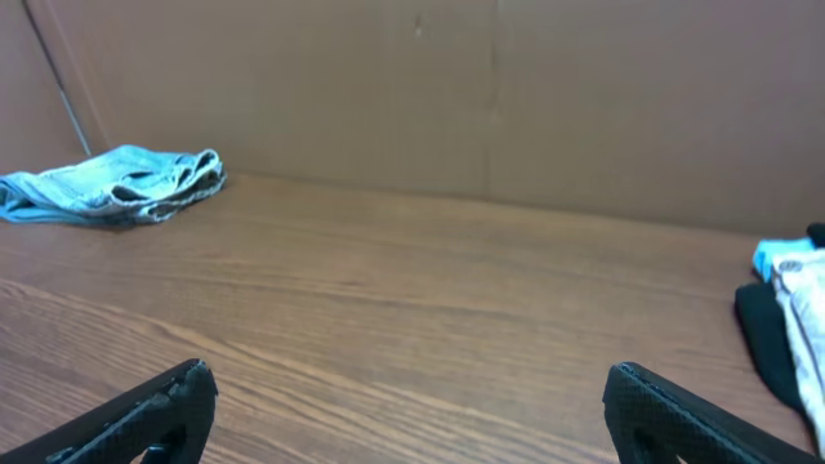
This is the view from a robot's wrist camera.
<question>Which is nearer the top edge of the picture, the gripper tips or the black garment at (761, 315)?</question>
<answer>The black garment at (761, 315) is closer to the top edge than the gripper tips.</answer>
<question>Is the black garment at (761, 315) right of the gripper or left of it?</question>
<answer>Right!</answer>
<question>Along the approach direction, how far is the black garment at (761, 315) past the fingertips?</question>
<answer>It's 22.6 centimeters.</answer>
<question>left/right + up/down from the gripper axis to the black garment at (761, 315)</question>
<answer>The gripper should go 30.4 centimeters right and 14.5 centimeters down.</answer>
